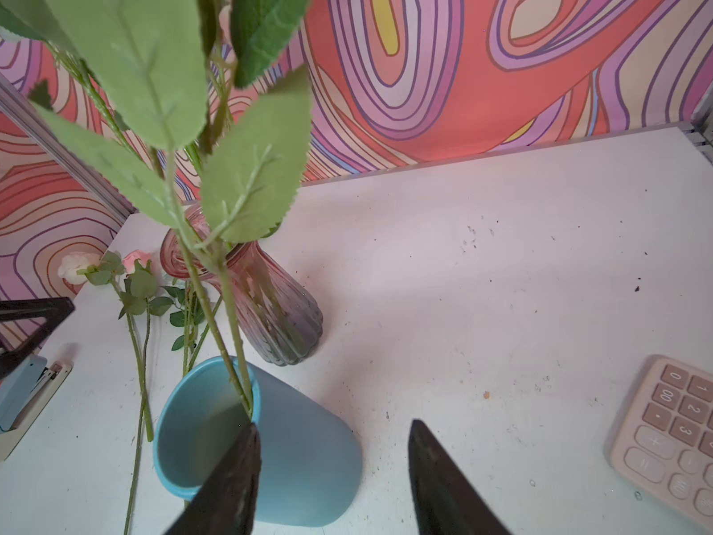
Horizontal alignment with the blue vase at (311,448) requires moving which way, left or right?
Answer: left
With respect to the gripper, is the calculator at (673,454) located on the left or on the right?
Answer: right
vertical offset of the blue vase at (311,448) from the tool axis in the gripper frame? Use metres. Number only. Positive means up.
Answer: -0.120
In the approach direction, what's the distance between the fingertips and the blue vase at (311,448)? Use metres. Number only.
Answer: 0.078
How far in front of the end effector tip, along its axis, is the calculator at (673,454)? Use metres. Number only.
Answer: 0.100
